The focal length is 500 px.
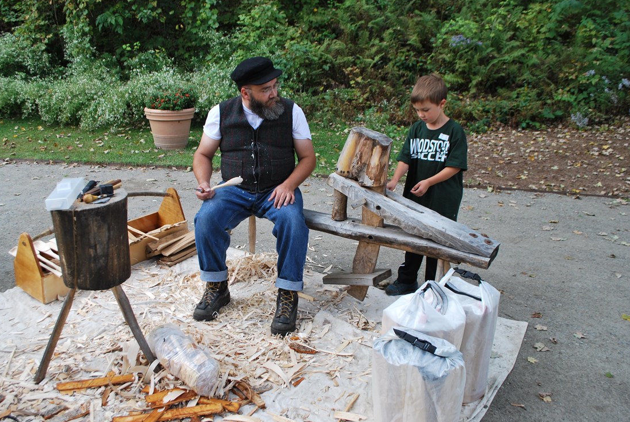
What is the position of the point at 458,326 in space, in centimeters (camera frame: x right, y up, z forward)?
(68, -55, 240)

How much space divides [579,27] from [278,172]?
9744 mm

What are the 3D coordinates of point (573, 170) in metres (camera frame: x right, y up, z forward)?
(3.62, 0.56, 7.12)

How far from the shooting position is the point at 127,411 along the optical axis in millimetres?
2527

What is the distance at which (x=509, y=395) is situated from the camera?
2.87m

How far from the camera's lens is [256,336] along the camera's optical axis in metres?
3.22

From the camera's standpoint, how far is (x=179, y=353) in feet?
8.87

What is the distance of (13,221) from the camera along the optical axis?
5.16 meters

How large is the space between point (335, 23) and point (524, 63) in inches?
176

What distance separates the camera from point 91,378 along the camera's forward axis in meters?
2.77

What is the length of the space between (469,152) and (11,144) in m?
7.44

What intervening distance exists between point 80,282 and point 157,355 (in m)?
0.58

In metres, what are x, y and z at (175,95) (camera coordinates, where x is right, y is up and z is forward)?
(-2.23, 1.85, 8.05)

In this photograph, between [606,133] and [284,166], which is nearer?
[284,166]

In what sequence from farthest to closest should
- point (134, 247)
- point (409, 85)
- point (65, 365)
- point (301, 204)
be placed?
point (409, 85) → point (134, 247) → point (301, 204) → point (65, 365)

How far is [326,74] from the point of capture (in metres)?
11.2

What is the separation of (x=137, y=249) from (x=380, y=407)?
8.65 ft

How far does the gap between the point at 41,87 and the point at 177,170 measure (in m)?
5.15

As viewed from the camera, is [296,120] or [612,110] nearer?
[296,120]

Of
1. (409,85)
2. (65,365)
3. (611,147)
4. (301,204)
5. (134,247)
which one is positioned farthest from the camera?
(409,85)

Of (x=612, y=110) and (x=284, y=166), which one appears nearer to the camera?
(x=284, y=166)

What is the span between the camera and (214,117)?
3.46 meters

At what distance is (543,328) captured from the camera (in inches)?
139
